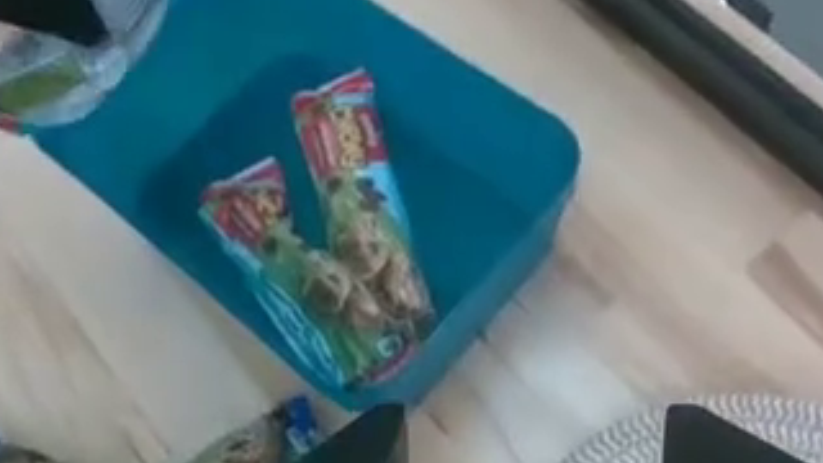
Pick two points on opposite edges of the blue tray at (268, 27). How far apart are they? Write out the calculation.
Actual size ≈ 13.2 cm
Edge pixels: (205, 287), (425, 36)
Size in pixels = √((425 - 205)² + (287 - 36)²) = 334 px
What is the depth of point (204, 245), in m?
0.358
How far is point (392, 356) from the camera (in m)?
0.303
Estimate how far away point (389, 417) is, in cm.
10.1
